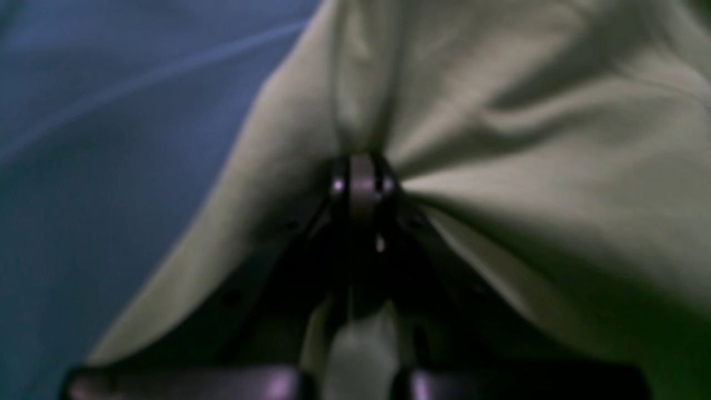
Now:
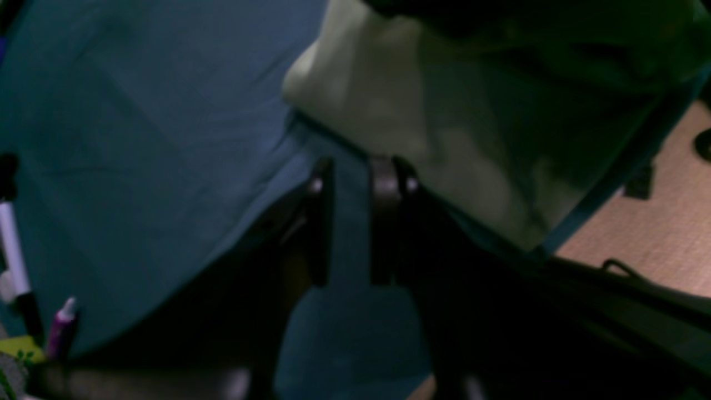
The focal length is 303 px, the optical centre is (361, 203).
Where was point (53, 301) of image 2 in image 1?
out of view
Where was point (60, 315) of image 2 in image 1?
out of view
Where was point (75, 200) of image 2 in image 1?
out of view
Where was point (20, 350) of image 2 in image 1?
out of view
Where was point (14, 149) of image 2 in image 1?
out of view
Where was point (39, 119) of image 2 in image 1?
out of view
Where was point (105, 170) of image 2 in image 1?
out of view
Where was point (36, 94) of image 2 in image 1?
out of view
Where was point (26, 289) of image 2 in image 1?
out of view
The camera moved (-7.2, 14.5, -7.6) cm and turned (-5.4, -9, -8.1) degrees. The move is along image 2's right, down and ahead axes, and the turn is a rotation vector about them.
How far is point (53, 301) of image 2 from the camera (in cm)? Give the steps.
Match in image 1: out of view, so can't triangulate
Depth by eye ~ 26.9 cm
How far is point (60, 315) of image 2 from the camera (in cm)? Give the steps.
Match in image 1: out of view, so can't triangulate
Depth by eye ~ 25.8 cm
